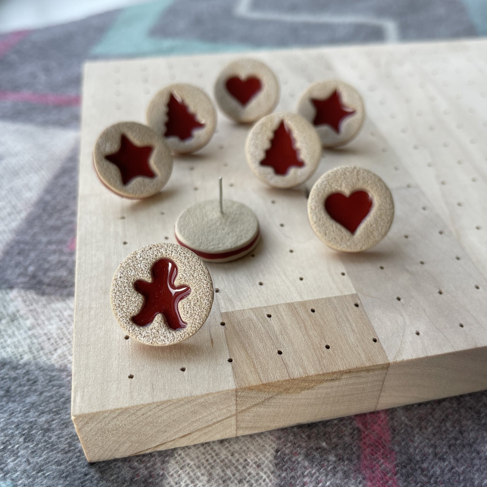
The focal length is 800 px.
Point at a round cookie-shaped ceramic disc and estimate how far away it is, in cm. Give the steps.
Location: (161, 294)
Edges: (121, 326), (202, 262)
Span in the image = √((202 - 121)² + (326 - 262)²) = 103 px
Physical span ≈ 1.7 cm
Depth = focal length × physical span / span in the image = 800 × 1.7 / 103 = 13.2 cm
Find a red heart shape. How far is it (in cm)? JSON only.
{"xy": [348, 209], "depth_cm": 14.2}
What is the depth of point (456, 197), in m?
0.158
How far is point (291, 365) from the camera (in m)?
0.126
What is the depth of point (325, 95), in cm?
16.8
